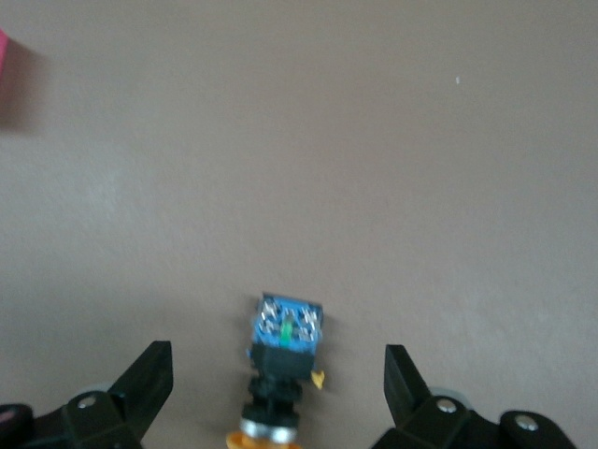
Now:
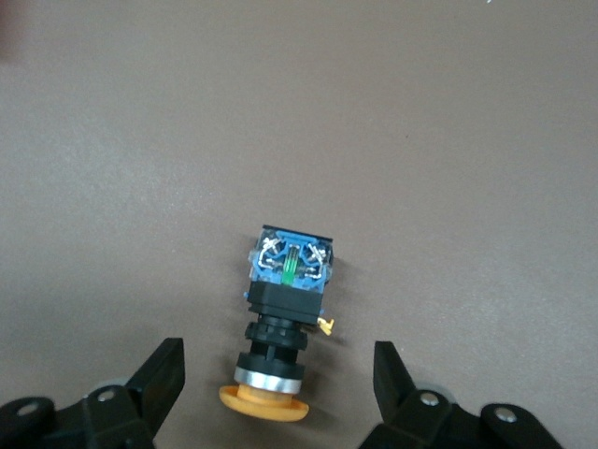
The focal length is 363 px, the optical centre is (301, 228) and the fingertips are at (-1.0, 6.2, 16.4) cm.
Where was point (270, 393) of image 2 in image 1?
[270, 441]
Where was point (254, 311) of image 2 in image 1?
[256, 370]
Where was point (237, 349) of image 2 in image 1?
[241, 403]
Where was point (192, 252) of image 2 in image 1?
[199, 311]
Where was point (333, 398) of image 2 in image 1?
[325, 442]
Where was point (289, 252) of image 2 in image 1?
[285, 316]
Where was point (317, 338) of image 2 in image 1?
[310, 390]
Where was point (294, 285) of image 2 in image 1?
[290, 346]
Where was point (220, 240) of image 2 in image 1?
[224, 301]
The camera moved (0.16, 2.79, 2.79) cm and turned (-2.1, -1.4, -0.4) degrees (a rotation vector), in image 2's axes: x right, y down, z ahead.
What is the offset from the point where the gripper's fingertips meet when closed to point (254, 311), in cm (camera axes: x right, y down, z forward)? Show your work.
Same point in image 1: (256, 370)
Lens distortion: small
With the camera's turn undone = (256, 370) rotated by (2.1, 1.4, 0.4) degrees = (265, 354)
Shift in y = 354 - 311 = 43 px
Pixels from centre = 354 - 228 = 126 px
Depth = (focal length * move down - pixels from centre * move ahead) / shift = (363 * 2.79 - 126 * 2.79) / 43 = (1012.77 - 351.54) / 43 = 661.23 / 43 = 15.4 cm
Right of the camera = (x - centre x) * depth / focal length = (254 - 301) * 15.4 / 363 = -2.0 cm
Down from the camera = (y - centre y) * depth / focal length = (311 - 228) * 15.4 / 363 = 3.5 cm
Offset = (right, down, depth) - fingertips = (-2.0, 3.5, 15.4) - (-1.0, 6.2, 16.4) = (-1.0, -2.7, -1.0) cm
Between the fingers? no
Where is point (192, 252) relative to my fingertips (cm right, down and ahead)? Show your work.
Same point in image 1: (199, 311)
Lens distortion: small
With the camera's turn undone = (199, 311) rotated by (2.1, 1.4, 0.4) degrees = (209, 296)
Shift in y = 296 - 252 = 44 px
Pixels from centre = 296 - 228 = 68 px
Depth = (focal length * move down - pixels from centre * move ahead) / shift = (363 * 2.79 - 68 * 2.79) / 44 = (1012.77 - 189.72) / 44 = 823.05 / 44 = 18.7 cm
Right of the camera = (x - centre x) * depth / focal length = (192 - 301) * 18.7 / 363 = -5.6 cm
Down from the camera = (y - centre y) * depth / focal length = (252 - 228) * 18.7 / 363 = 1.2 cm
Offset = (right, down, depth) - fingertips = (-5.6, 1.2, 18.7) - (-1.0, 6.2, 16.4) = (-4.6, -5.0, 2.3) cm
Between the fingers? no
